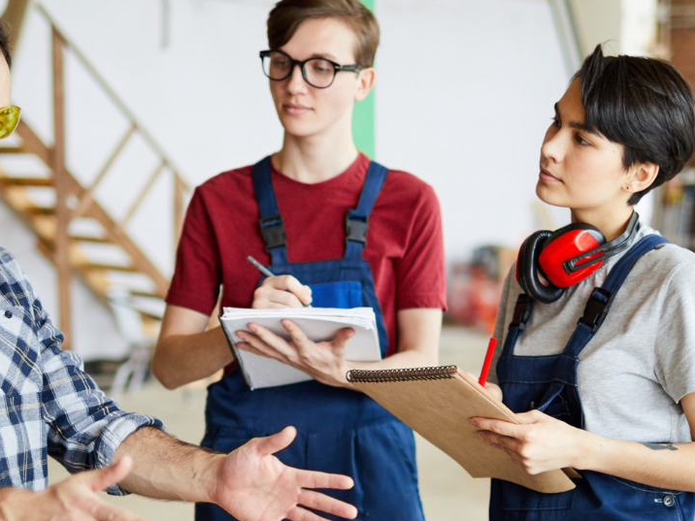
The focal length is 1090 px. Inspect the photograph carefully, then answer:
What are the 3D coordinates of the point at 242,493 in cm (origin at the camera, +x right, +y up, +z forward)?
(-16, -35, 165)

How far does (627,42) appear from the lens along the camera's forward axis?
6.79 metres

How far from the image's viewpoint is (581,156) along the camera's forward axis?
1856 millimetres

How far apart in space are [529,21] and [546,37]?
39 centimetres

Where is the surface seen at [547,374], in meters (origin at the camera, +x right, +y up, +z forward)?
(0.34, -0.19, 1.86)

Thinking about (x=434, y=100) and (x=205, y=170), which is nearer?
(x=205, y=170)

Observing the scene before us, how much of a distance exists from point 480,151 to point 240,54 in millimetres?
4129

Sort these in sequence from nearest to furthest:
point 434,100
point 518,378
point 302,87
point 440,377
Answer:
1. point 440,377
2. point 518,378
3. point 302,87
4. point 434,100

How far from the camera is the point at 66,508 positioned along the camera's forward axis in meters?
1.19

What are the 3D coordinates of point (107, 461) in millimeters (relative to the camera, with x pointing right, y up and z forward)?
(-410, -343, 1863)

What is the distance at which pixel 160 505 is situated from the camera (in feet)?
17.6

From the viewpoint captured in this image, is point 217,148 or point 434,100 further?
point 434,100

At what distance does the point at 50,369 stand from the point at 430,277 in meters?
0.82

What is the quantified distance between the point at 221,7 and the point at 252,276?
8594 mm

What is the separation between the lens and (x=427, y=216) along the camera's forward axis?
2318 millimetres

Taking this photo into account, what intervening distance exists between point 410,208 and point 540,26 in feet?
41.4

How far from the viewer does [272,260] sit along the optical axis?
2.28 metres

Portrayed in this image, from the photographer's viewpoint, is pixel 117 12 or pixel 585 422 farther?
pixel 117 12

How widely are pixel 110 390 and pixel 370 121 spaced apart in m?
5.24

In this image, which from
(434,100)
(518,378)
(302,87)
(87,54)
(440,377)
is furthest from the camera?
(434,100)

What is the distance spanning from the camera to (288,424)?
7.45ft

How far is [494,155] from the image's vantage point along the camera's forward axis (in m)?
14.0

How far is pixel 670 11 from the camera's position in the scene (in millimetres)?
14298
